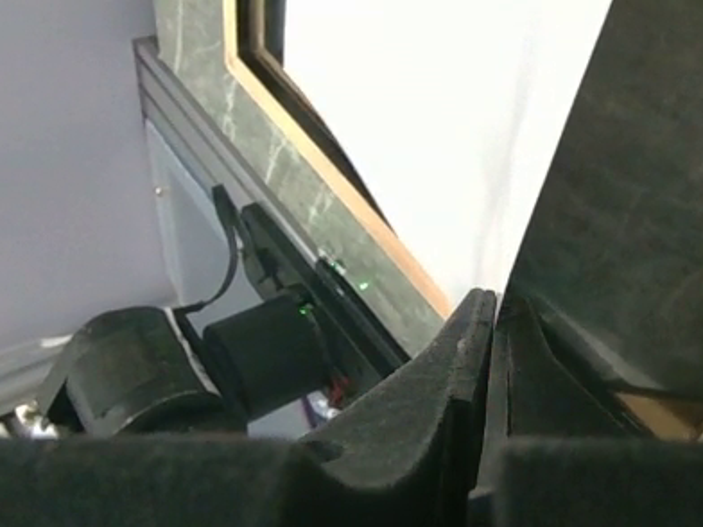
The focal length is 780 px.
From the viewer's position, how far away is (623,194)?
0.242 m

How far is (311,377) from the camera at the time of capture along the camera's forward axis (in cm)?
47.7

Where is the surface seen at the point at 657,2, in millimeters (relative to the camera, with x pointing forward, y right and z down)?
(204, 86, -74)

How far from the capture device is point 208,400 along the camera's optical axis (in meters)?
0.428

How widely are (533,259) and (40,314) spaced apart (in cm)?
61.1

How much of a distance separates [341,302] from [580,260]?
0.217 m

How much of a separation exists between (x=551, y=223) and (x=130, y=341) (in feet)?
0.816

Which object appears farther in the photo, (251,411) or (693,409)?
(251,411)

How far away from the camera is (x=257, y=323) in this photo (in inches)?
18.63

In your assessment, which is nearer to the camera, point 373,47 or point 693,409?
point 693,409

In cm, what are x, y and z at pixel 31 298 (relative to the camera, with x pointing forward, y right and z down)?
(77.6, -27.8, 2.9)

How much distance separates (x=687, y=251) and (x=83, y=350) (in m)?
0.328

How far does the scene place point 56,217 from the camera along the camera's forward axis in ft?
2.393

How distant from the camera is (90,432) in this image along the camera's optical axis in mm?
431

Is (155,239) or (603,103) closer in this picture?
(603,103)

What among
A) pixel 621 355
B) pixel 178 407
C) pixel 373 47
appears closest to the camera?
pixel 621 355

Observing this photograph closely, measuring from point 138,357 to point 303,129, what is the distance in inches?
5.77

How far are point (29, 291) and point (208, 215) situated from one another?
0.227 metres

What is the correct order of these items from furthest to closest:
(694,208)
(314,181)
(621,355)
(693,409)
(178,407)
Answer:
(314,181) → (178,407) → (621,355) → (693,409) → (694,208)

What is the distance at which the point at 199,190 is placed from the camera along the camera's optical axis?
0.633 m

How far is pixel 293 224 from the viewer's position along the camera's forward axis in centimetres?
50.5

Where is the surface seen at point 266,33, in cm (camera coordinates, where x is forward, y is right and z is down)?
(41.0, -4.2, -11.8)

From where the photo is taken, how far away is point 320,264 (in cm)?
48.6
